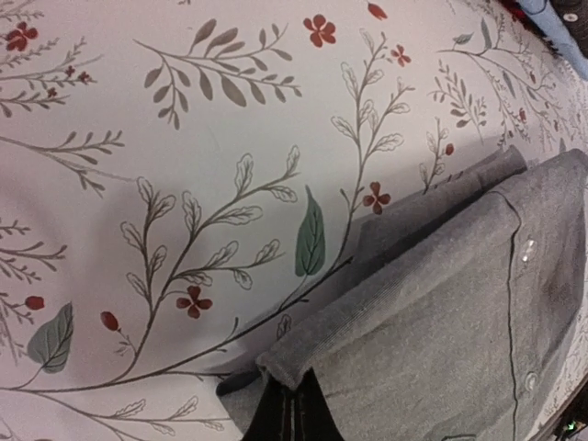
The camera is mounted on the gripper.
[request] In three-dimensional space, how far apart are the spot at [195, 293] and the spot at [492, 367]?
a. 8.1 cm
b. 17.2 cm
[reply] b.
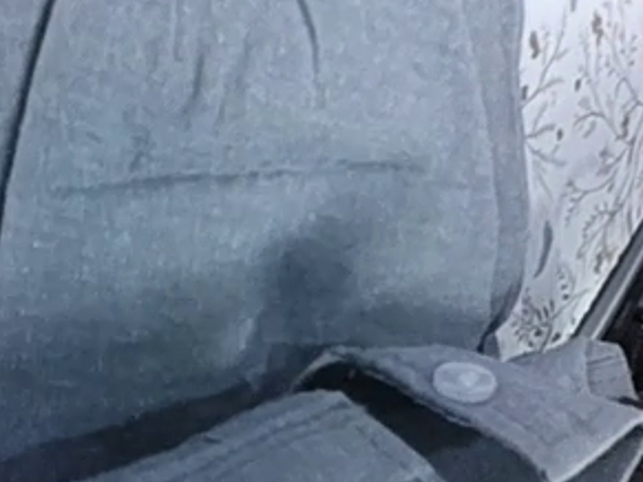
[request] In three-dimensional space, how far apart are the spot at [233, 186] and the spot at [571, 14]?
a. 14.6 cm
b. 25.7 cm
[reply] b.
